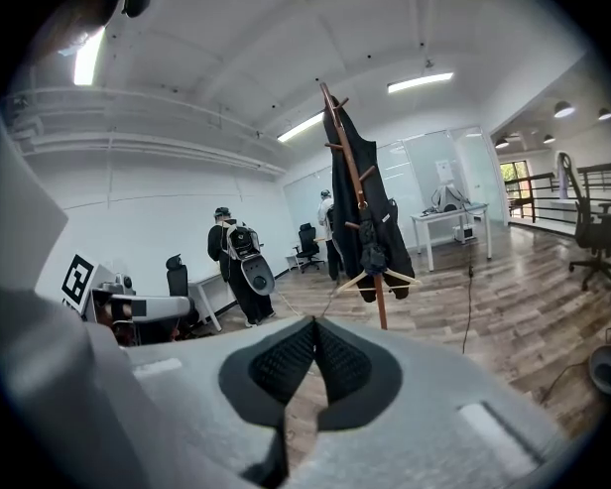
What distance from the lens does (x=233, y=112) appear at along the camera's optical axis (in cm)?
244.1

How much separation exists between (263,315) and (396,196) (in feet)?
11.558

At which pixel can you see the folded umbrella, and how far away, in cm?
[374,242], 58.4 cm

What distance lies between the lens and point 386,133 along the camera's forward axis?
9.191ft

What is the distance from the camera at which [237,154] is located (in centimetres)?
276.7

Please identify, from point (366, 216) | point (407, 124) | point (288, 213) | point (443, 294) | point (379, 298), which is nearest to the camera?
point (366, 216)

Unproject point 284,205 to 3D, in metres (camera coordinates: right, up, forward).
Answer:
(-0.672, 1.215, 4.611)

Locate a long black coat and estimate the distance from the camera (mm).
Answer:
[350, 177], 682 mm

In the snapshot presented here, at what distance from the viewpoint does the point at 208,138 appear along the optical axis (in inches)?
92.66

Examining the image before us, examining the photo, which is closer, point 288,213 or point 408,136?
point 408,136

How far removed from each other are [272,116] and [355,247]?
3.769m

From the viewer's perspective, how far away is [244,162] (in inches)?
120.05

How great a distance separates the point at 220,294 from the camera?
246.5 cm

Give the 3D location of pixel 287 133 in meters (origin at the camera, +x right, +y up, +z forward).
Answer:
(-0.380, 2.220, 2.597)

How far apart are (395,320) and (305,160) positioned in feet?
13.776

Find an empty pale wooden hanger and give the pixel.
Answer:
(376,281)

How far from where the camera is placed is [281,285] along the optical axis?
322.6cm

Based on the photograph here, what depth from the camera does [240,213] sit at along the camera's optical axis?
3256 mm

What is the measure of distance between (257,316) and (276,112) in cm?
402.5

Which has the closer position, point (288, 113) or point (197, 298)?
point (197, 298)
